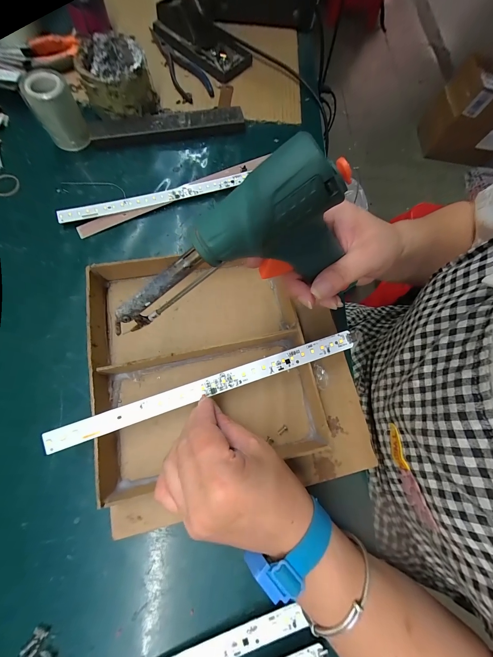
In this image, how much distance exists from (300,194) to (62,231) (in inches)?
12.35

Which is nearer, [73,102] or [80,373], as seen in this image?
[80,373]

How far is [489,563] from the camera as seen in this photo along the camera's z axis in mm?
145

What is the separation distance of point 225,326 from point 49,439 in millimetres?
186

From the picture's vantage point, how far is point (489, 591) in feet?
0.481

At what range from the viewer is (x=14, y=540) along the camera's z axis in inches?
8.80

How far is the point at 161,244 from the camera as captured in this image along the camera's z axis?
32.2cm

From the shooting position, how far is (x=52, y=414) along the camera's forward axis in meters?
0.253

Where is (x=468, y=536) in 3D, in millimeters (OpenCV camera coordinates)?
(134, 125, 154)

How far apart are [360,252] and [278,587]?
235 millimetres

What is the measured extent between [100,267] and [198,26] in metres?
0.443

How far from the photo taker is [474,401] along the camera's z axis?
147mm

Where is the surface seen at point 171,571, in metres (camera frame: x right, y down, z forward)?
(-0.066, 0.214, 0.225)

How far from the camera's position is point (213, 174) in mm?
344

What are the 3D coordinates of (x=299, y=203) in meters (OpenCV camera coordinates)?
(0.028, -0.067, 0.137)

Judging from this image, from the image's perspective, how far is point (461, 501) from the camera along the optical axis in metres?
0.156

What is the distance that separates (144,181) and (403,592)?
19.46 inches

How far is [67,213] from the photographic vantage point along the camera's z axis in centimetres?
31.2

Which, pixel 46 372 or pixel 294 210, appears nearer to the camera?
pixel 294 210

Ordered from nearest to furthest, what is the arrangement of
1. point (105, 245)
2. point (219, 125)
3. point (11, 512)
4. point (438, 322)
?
point (438, 322), point (11, 512), point (105, 245), point (219, 125)

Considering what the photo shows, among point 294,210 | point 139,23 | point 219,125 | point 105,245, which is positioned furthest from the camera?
point 139,23

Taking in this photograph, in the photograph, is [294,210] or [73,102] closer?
[294,210]

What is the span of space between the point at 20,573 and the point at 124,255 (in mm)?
315
